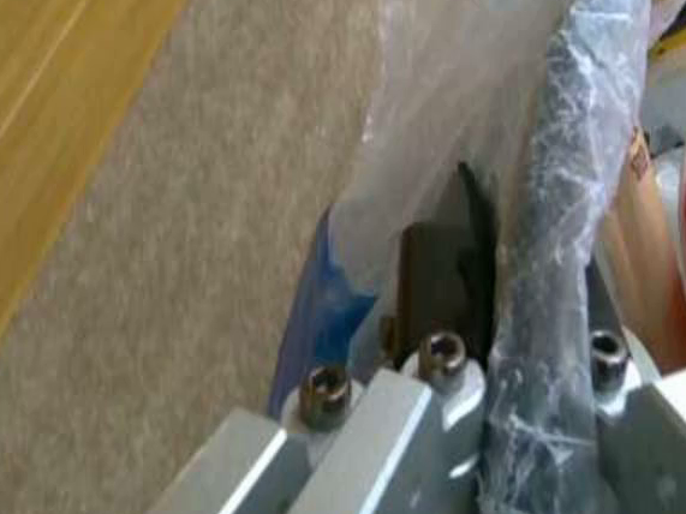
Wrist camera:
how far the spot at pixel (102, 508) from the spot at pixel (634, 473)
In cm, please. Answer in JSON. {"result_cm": 36.8}
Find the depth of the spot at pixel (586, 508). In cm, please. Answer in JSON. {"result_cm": 8.7}
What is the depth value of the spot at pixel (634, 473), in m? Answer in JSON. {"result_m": 0.086}
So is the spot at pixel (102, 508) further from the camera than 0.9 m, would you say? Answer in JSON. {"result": false}
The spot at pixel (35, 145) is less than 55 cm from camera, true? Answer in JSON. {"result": true}
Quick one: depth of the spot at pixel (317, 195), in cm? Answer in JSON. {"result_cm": 45.8}
